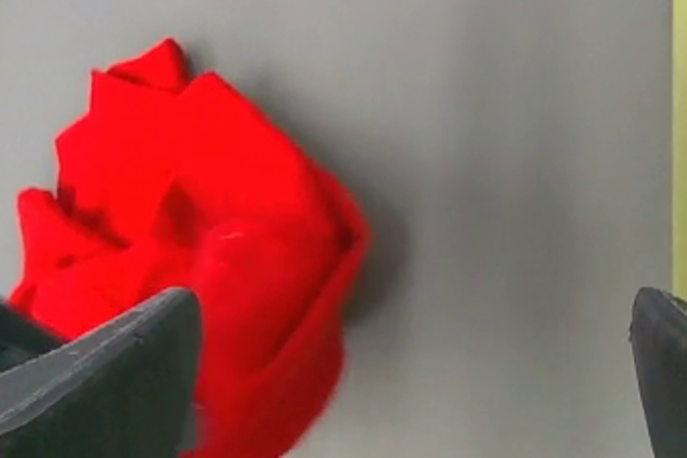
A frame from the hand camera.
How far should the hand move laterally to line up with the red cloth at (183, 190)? left 5.5 inches
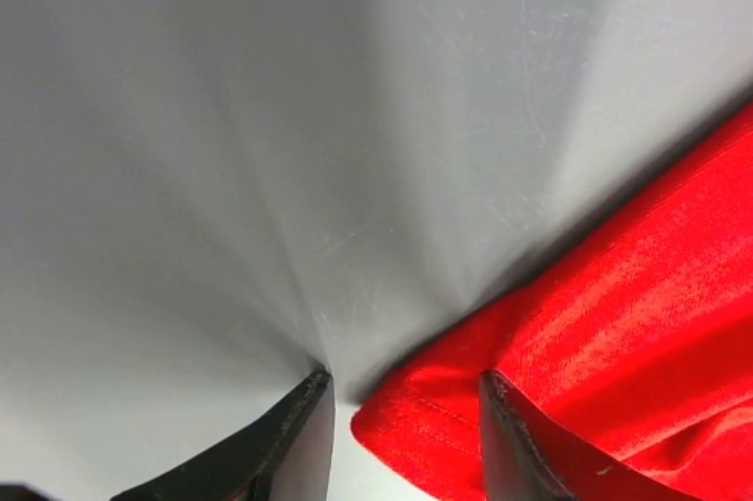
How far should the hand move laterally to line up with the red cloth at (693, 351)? right 2.9 inches
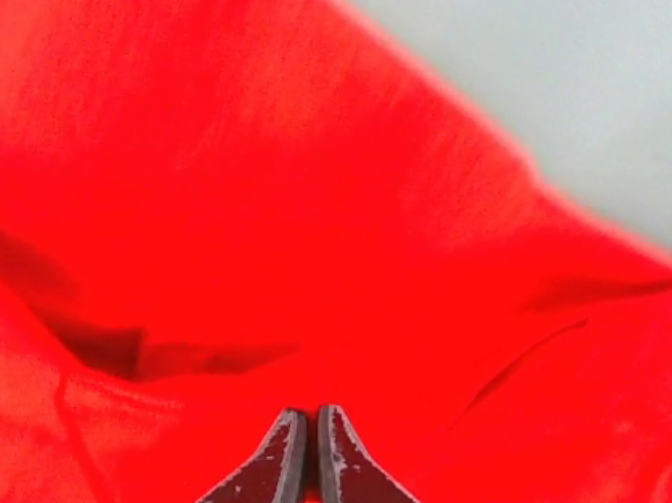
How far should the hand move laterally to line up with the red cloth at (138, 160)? left 2.0 inches
